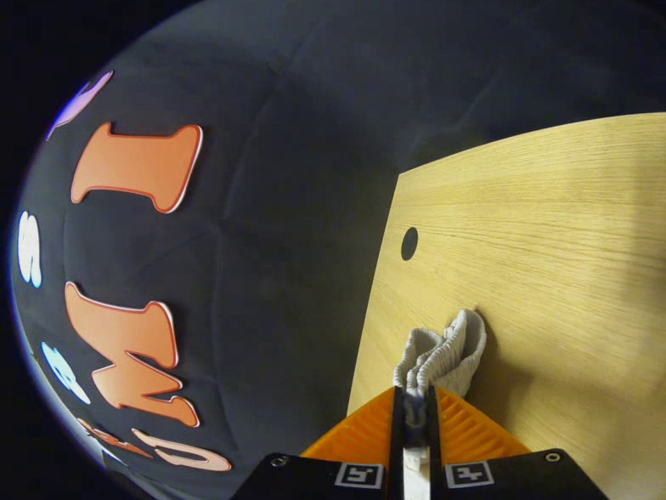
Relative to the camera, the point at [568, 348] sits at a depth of 114 mm.
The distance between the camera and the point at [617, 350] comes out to 77 mm.
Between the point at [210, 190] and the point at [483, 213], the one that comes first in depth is the point at [483, 213].
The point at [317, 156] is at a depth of 422 mm.
